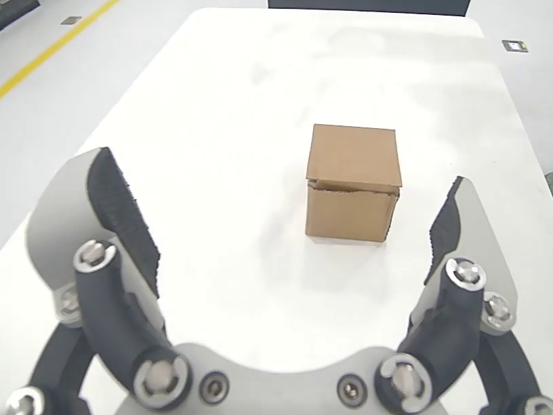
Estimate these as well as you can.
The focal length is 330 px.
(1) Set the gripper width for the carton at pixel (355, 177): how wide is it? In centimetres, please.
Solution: 7.8 cm
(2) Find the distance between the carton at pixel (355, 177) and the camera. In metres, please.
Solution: 0.273 m
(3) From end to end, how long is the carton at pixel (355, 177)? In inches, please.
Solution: 4.4 in
